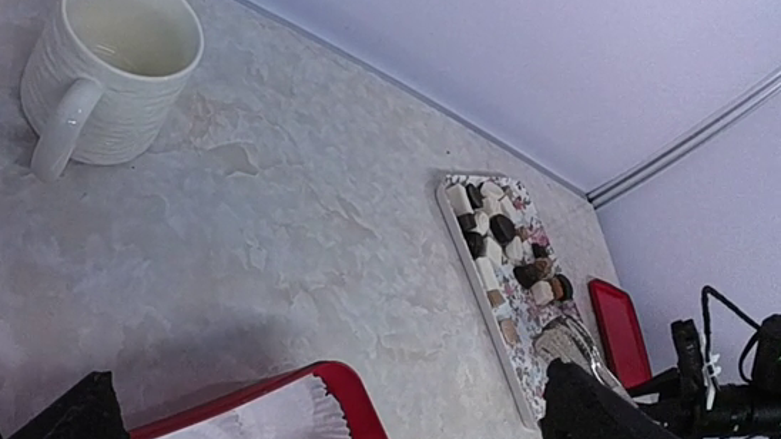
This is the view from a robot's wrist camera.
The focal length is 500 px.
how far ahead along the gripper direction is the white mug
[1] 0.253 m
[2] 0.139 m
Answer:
1
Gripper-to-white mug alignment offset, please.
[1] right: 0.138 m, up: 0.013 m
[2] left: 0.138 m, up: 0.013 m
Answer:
2
